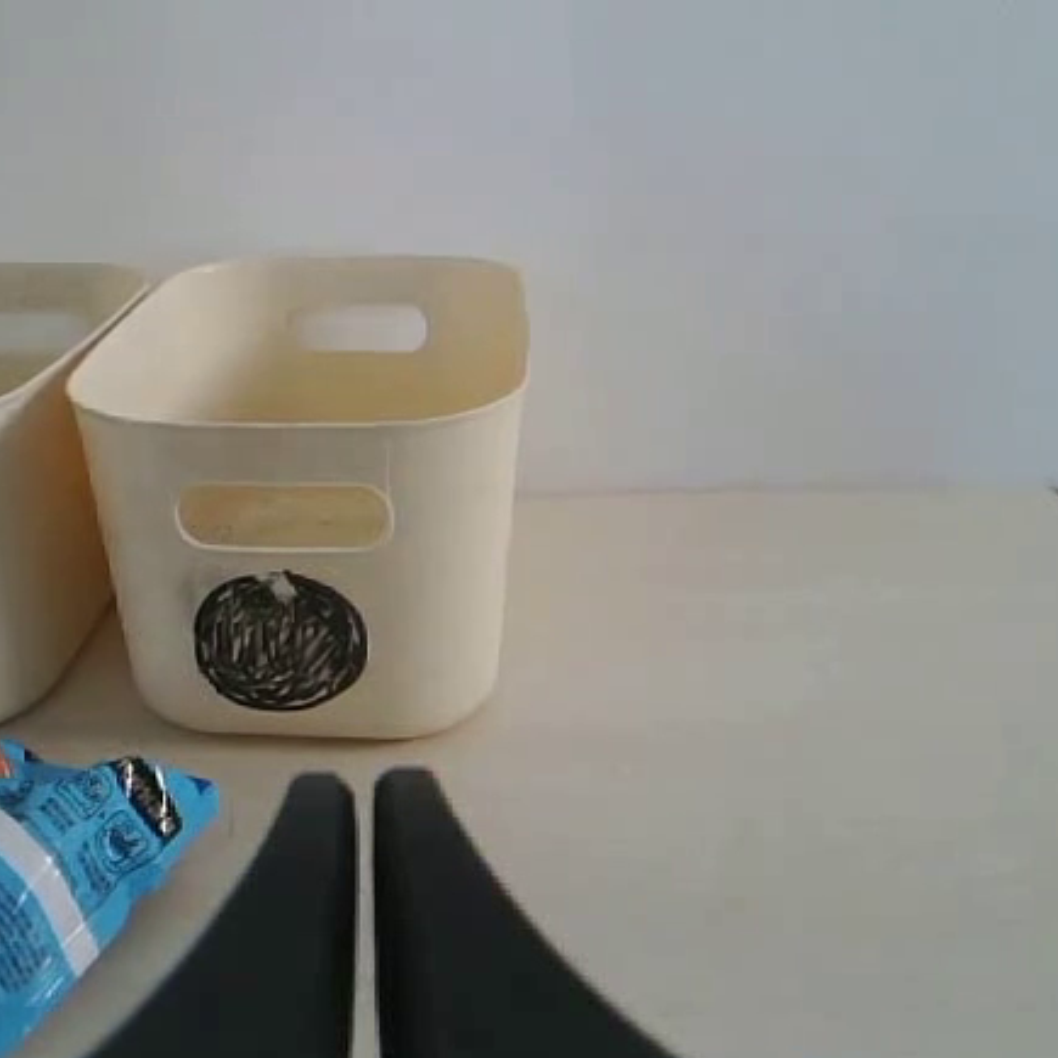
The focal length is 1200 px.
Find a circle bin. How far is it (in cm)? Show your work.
Pixel: (263, 485)
Edges: (96, 498), (511, 498)
Span in pixels = 511 − 96 = 415 px
Real span ≈ 15.7 cm
Depth = focal length × real span / span in pixels = 1200 × 15.7 / 415 = 45.4 cm
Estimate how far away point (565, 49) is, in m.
0.580
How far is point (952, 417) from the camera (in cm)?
66.5
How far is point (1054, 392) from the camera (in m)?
0.655
